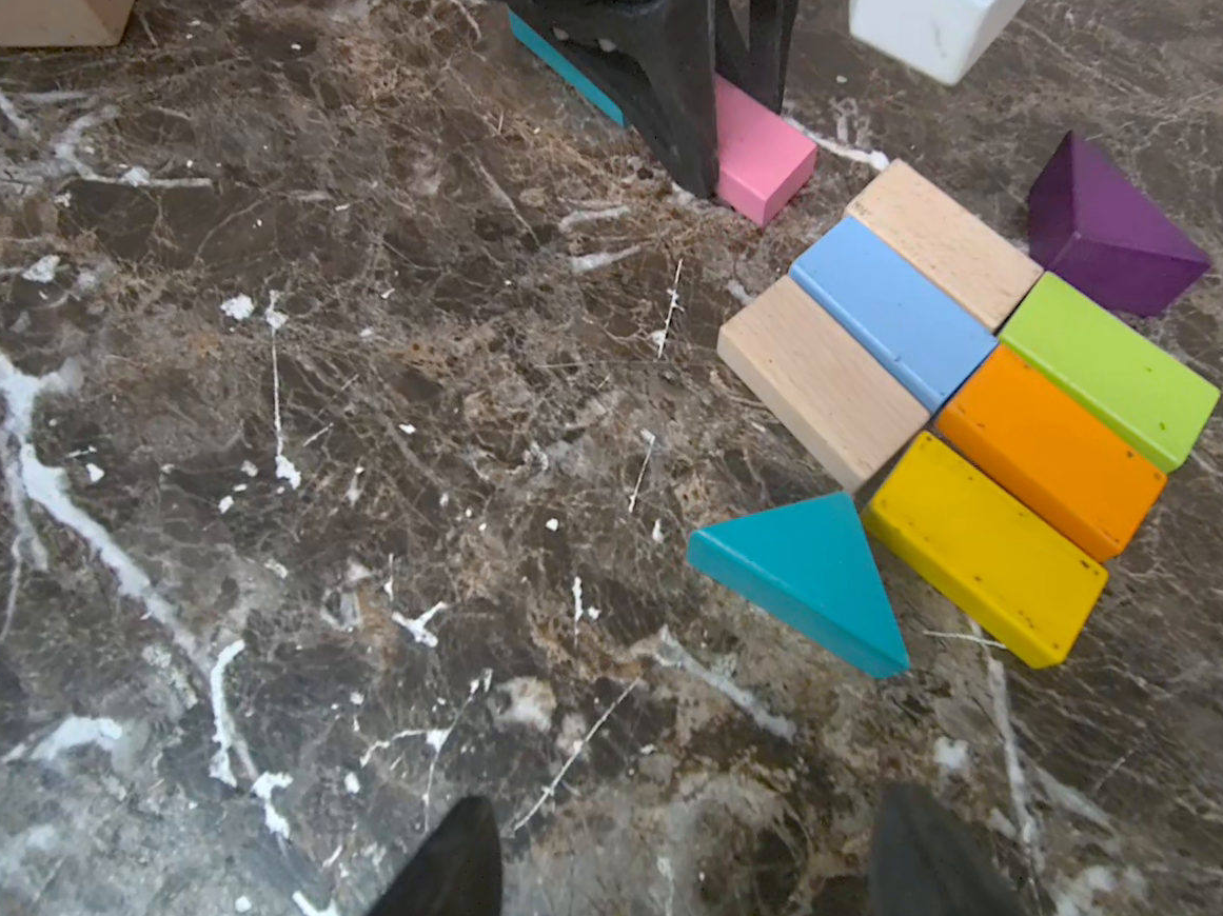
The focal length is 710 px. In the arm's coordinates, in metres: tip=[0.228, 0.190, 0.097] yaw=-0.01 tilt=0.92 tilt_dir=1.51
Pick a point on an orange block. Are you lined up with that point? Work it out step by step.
Orange block: pixel (1034, 439)
Where the gripper would land, going straight down: (671, 811)
Offset right in the image ≈ 0.101 m
Offset up in the image ≈ 0.088 m
Image right, in the arm's axes = (cos(yaw), sin(yaw)) = (cos(-0.01), sin(-0.01)) = (1.000, -0.010)
Image up, in the arm's axes = (-sin(yaw), cos(yaw)) = (0.010, 1.000)
Move = offset right × image right + offset up × image up = 0.101 × (1.000, -0.010) + 0.088 × (0.010, 1.000) = (0.102, 0.087) m
New position = tip + move = (0.228, 0.190) + (0.102, 0.087) = (0.330, 0.277) m
Distance to move = √(0.102² + 0.087²) = 0.134 m
Lined up (within 0.02 m)? 0.134 ≥ 0.02, so no
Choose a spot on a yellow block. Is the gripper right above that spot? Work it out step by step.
Yellow block: pixel (992, 557)
Where the gripper would land, going straight down: (671, 811)
Offset right in the image ≈ 0.083 m
Offset up in the image ≈ 0.057 m
Image right, in the arm's axes = (cos(yaw), sin(yaw)) = (cos(-0.01), sin(-0.01)) = (1.000, -0.010)
Image up, in the arm's axes = (-sin(yaw), cos(yaw)) = (0.010, 1.000)
Move = offset right × image right + offset up × image up = 0.083 × (1.000, -0.010) + 0.057 × (0.010, 1.000) = (0.084, 0.056) m
New position = tip + move = (0.228, 0.190) + (0.084, 0.056) = (0.312, 0.246) m
Distance to move = √(0.084² + 0.056²) = 0.101 m
Lined up (within 0.02 m)? 0.101 ≥ 0.02, so no
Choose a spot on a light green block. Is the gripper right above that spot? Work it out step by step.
Light green block: pixel (1140, 391)
Where the gripper would land, going straight down: (671, 811)
Offset right in the image ≈ 0.135 m
Offset up in the image ≈ 0.103 m
Image right, in the arm's axes = (cos(yaw), sin(yaw)) = (cos(-0.01), sin(-0.01)) = (1.000, -0.010)
Image up, in the arm's axes = (-sin(yaw), cos(yaw)) = (0.010, 1.000)
Move = offset right × image right + offset up × image up = 0.135 × (1.000, -0.010) + 0.103 × (0.010, 1.000) = (0.136, 0.102) m
New position = tip + move = (0.228, 0.190) + (0.136, 0.102) = (0.364, 0.292) m
Distance to move = √(0.136² + 0.102²) = 0.170 m
Lined up (within 0.02 m)? 0.170 ≥ 0.02, so no
